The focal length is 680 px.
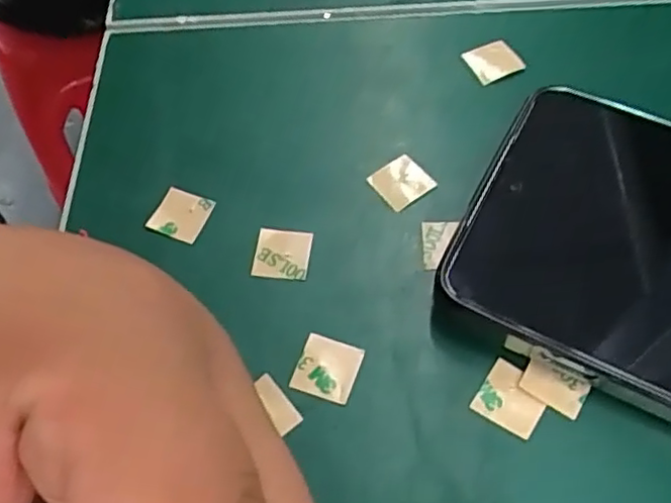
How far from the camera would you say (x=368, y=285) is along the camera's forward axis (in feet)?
0.59

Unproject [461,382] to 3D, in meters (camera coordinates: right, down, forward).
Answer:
(0.031, 0.032, 0.167)

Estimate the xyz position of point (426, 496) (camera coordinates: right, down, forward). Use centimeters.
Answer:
(2.1, 5.5, 15.4)

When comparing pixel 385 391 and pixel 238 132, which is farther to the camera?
pixel 238 132

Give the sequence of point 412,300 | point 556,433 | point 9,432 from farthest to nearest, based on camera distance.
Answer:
point 412,300 → point 556,433 → point 9,432

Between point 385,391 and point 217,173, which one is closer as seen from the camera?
point 385,391

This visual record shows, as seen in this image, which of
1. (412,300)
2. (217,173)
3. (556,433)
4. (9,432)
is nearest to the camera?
(9,432)

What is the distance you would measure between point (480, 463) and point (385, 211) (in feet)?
0.24

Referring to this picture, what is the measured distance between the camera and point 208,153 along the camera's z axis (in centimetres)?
21.2

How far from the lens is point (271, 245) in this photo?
0.19m

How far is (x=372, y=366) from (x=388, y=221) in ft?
0.14

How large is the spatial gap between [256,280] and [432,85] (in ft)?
0.28

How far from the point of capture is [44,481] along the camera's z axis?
0.292 ft

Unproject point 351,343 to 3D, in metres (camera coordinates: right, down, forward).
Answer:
(0.004, 0.024, 0.175)

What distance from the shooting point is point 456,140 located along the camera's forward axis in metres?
0.21

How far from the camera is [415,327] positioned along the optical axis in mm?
175

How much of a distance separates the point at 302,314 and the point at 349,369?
0.065 feet

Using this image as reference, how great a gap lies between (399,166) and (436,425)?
0.253ft

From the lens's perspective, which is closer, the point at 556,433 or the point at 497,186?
the point at 556,433

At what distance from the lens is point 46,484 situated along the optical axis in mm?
89

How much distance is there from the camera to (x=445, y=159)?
20.5 cm

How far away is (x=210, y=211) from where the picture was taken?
0.20m

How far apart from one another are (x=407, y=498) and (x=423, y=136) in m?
0.10
